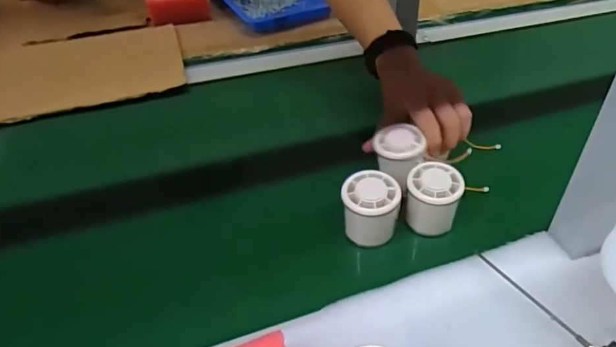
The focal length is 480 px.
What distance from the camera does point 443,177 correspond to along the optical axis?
0.469 meters

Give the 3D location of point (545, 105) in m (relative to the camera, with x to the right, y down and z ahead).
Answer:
(0.337, -0.097, 0.630)

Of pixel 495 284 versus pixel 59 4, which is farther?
pixel 59 4

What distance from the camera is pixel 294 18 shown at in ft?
2.622

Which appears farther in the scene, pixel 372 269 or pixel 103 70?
pixel 103 70

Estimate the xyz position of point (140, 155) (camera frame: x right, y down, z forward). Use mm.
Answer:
(-236, -27, 744)

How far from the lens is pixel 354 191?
46.4cm

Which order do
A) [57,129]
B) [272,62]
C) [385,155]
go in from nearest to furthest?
[385,155], [57,129], [272,62]

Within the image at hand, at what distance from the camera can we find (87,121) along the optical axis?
2.255ft

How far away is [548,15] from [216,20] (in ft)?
1.887

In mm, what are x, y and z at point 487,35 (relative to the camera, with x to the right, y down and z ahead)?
(304, -234, 764)

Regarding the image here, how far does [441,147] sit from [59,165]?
20.78 inches

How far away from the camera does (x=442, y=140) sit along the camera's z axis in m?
0.508

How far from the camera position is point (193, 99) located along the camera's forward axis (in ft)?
2.350

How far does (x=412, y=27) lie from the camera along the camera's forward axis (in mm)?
724

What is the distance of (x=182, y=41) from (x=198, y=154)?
0.578 ft

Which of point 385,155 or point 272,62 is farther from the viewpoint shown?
point 272,62

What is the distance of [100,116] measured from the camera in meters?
0.687

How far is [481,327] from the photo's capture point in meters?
0.392

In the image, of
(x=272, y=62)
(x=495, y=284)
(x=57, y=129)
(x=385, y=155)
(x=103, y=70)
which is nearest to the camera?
(x=495, y=284)

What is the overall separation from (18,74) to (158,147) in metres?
0.242

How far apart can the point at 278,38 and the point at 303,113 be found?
0.128 meters

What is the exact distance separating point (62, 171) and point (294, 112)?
1.123 feet
